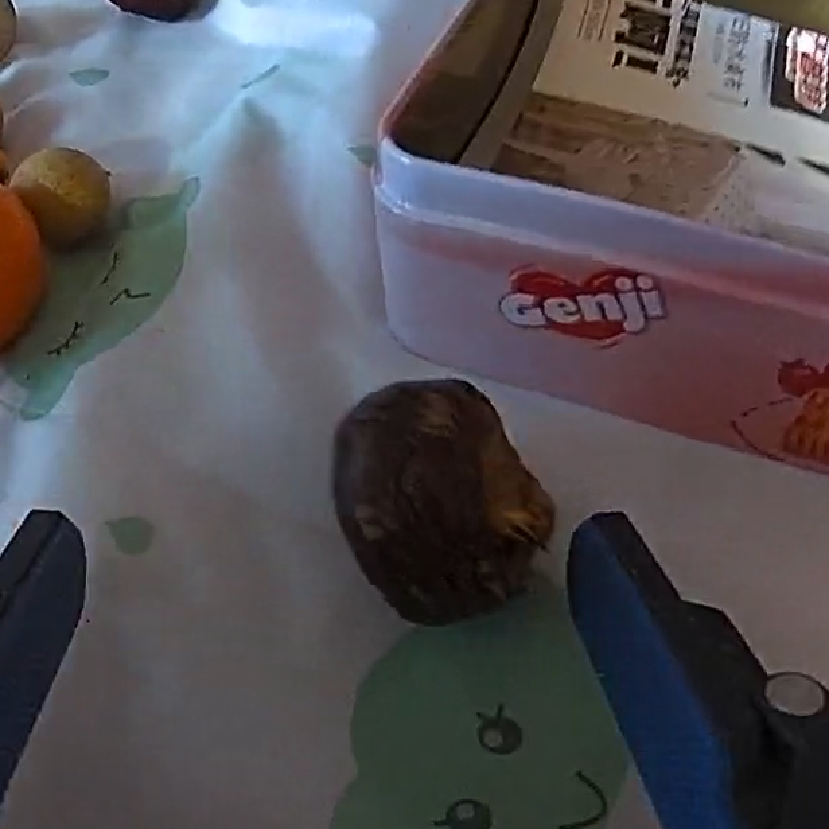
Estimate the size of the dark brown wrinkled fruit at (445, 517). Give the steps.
Actual size ≈ 3.8 cm
Endpoints: (369, 394), (500, 604)
Apparent size = sqrt((500 - 369)^2 + (604 - 394)^2) = 248 px
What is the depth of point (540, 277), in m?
0.139
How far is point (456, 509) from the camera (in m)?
0.115
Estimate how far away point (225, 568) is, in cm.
13.6
